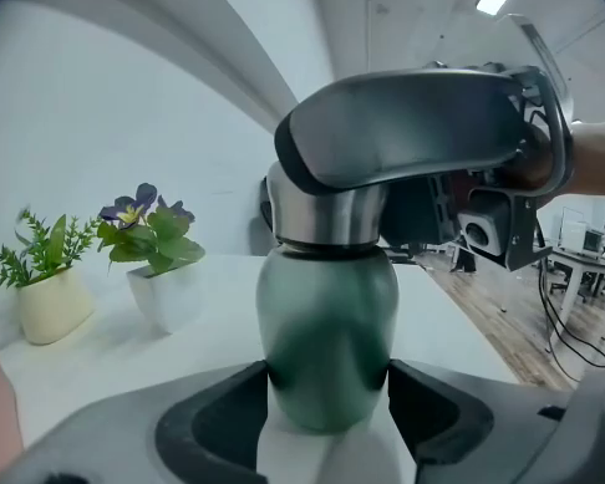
Which of the green travel cup at <328, 353> and the surface at <194, 167> is at the front, depth-wise? the green travel cup at <328, 353>
What distance is the surface at <456, 320> from the camera at? Roughly is fine. 17 cm
If you measured from the camera, would the surface at <351, 274> or the surface at <202, 230> be closer? the surface at <351, 274>
Depth reading at the surface at <407, 418>? Roughly is fine. 5 cm
Estimate the true distance between the surface at <407, 418> and the green travel cup at <328, 353>. Roughly is fine. 5 cm
How far off is the surface at <176, 408> from whoever took this picture? Roughly is fine. 4 cm
